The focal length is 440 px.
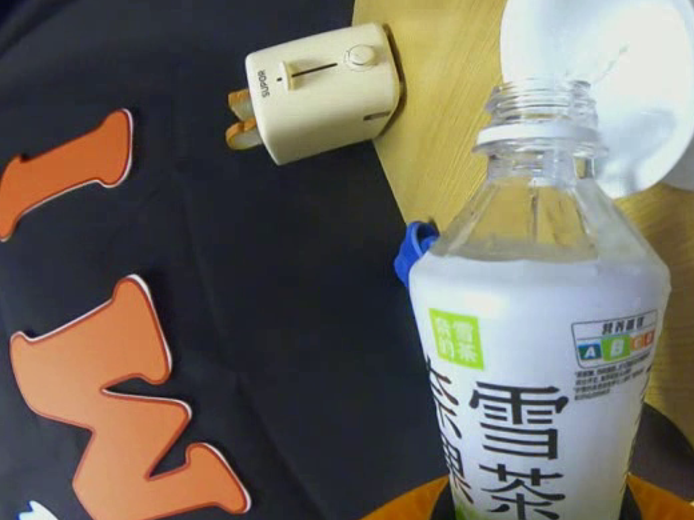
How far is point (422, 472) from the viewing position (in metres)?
0.492

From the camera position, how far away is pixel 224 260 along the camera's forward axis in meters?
0.547

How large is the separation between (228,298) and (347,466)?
0.917ft

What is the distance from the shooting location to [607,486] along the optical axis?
0.071 m

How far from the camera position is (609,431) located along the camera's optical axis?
0.067m

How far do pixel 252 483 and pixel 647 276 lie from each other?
0.558m

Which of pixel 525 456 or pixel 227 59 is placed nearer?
pixel 525 456

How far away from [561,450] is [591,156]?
0.072m

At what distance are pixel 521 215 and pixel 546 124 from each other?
0.078 feet

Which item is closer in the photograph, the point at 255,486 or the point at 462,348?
the point at 462,348

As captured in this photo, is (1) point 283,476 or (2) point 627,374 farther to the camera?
(1) point 283,476

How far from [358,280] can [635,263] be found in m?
0.527

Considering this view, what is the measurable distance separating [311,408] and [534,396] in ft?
1.622

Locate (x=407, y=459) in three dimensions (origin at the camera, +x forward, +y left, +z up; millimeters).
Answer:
(494, -59, -288)

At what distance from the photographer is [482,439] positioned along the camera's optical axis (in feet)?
0.252

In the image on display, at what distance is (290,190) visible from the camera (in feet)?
1.927

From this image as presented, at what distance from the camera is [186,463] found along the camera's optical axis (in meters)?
0.488

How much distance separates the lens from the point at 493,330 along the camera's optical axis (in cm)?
6.8

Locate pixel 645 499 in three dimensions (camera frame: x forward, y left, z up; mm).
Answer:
(83, -80, -81)

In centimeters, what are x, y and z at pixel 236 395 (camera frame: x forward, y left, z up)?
(52.1, 15.6, -18.5)

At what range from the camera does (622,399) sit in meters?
0.065
